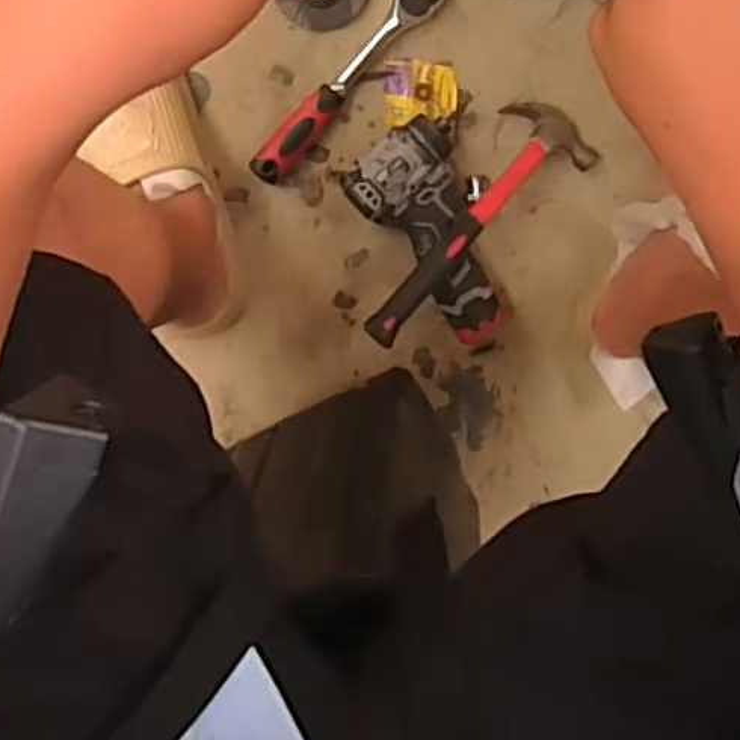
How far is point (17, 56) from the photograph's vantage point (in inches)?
8.25

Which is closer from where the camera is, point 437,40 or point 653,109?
point 653,109

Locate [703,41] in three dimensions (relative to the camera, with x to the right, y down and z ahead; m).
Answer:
(0.116, -0.113, 0.271)

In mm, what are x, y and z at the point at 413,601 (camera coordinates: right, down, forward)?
(26, 116, 507)

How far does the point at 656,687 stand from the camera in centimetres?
41.5

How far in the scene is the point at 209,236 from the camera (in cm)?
75.4

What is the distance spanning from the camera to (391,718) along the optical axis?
1.494ft

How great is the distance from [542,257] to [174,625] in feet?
1.927

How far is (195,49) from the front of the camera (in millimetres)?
227

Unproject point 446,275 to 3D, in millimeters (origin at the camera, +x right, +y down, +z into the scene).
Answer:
(72, -92, 804)

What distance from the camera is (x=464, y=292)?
81.4 cm

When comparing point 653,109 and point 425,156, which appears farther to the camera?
point 425,156

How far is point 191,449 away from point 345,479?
318 mm

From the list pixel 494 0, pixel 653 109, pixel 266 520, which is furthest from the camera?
pixel 494 0

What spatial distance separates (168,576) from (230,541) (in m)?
0.031

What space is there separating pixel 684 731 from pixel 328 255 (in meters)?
0.554

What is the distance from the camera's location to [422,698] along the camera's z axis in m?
0.458

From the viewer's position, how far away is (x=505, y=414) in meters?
0.921

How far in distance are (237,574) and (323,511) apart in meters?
0.275

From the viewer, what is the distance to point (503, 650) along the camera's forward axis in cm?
44.4

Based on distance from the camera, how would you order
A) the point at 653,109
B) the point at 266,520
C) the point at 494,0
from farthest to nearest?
the point at 494,0 > the point at 266,520 > the point at 653,109

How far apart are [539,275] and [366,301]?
0.181m
